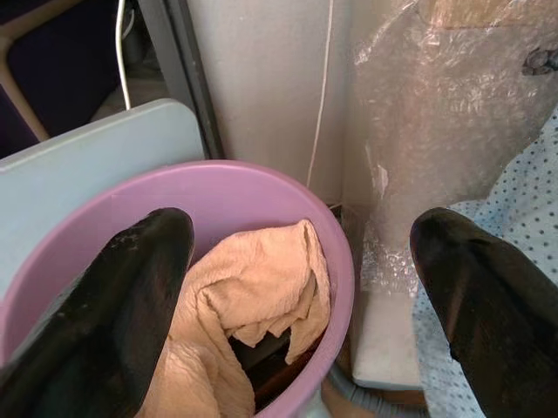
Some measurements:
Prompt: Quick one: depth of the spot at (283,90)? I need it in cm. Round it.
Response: 82 centimetres

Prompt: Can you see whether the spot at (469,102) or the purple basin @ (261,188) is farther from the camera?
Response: the purple basin @ (261,188)

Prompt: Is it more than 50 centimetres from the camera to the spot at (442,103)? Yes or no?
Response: no

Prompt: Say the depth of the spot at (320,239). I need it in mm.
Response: 373 millimetres

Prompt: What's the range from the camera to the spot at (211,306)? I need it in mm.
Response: 378 millimetres

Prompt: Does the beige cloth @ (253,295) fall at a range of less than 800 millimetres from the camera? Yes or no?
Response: yes

